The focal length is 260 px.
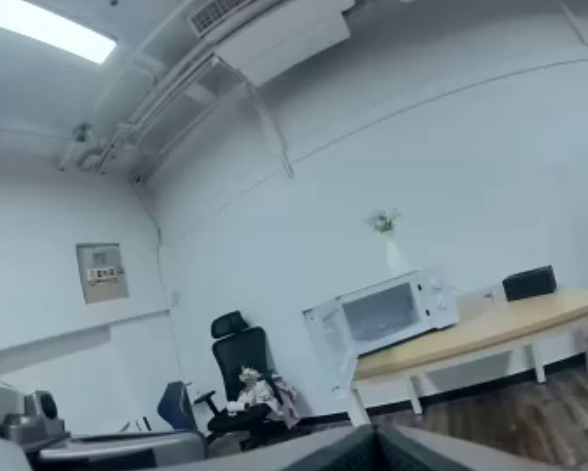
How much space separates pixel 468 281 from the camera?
1.445 meters

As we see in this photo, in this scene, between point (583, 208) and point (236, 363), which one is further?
point (236, 363)

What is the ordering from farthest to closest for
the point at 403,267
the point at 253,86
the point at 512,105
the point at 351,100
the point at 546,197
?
the point at 253,86 > the point at 351,100 > the point at 512,105 > the point at 546,197 > the point at 403,267

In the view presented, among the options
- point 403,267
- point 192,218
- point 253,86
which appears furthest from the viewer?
point 192,218

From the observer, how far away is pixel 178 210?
9.712 ft

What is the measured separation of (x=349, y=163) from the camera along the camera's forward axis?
2010 millimetres

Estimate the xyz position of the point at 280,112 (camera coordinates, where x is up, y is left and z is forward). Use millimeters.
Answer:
(1103, 158, 2423)

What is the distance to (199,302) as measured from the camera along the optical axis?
267.7 centimetres

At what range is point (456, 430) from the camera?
107.1 centimetres

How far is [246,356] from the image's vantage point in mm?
2184

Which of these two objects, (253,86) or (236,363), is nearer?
(236,363)

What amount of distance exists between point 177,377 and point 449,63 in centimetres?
375.4

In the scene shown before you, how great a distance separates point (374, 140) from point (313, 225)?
0.799 m

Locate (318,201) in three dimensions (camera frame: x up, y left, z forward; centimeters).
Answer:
(26.7, -18.4, 210.3)

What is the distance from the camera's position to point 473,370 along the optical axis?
4.437 feet

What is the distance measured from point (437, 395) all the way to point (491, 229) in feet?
4.161

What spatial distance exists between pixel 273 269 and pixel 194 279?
0.992 metres

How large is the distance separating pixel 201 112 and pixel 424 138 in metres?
2.178

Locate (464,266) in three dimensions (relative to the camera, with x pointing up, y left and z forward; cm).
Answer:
(-16.4, -110.6, 147.3)

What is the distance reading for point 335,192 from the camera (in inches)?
80.12

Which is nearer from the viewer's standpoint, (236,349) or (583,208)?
(583,208)

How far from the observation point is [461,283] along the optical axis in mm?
1468

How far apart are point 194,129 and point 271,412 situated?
9.314 ft
